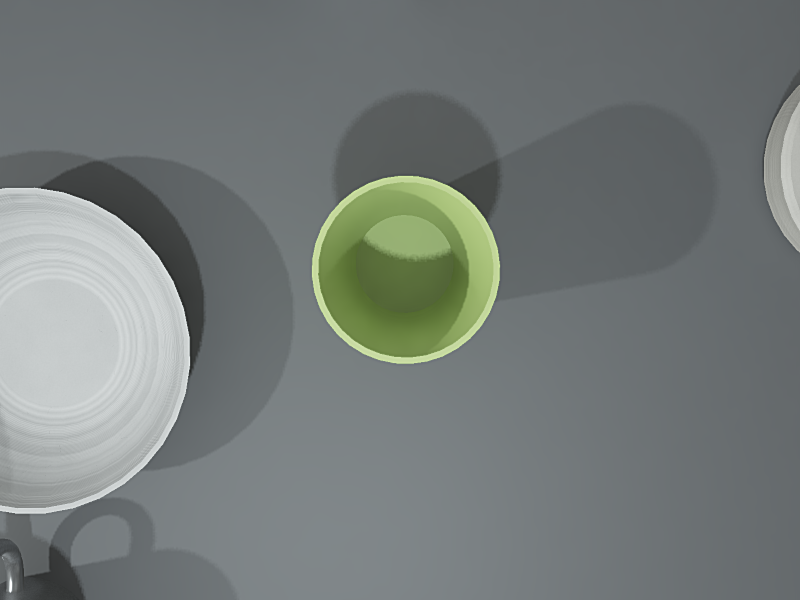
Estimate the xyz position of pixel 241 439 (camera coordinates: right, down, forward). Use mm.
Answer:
(-95, 83, 607)

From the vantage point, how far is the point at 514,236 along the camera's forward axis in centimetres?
60.0

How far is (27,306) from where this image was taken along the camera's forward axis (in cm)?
59.8

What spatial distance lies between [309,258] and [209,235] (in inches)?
2.38

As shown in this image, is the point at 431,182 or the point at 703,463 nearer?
the point at 431,182

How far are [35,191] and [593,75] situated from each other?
1.054ft

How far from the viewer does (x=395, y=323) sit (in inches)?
22.32

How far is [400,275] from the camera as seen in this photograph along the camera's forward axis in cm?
59.7

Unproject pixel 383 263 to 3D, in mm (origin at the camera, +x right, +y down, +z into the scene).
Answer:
(-10, -21, 596)

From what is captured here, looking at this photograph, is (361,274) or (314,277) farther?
(361,274)

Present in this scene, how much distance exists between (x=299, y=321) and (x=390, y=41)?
17.3 centimetres

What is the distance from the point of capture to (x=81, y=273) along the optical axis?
59.6 cm

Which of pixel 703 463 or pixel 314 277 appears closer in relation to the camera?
pixel 314 277

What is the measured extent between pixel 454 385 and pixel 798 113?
0.25 m

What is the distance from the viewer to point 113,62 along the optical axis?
59.3 cm

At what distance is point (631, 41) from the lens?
59.3 cm

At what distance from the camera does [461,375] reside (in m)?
0.60
